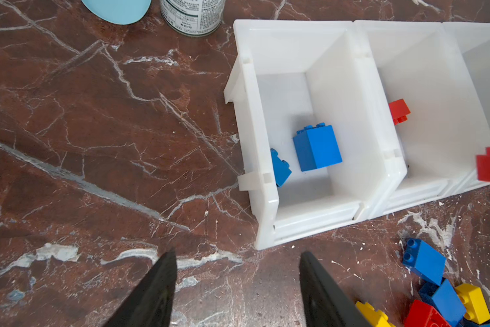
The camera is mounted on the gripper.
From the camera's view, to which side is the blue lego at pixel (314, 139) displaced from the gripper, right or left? Right
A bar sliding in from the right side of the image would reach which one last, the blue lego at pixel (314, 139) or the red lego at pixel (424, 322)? The blue lego
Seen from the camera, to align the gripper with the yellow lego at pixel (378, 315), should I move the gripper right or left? Right
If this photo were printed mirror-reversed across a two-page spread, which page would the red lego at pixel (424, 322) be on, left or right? Left
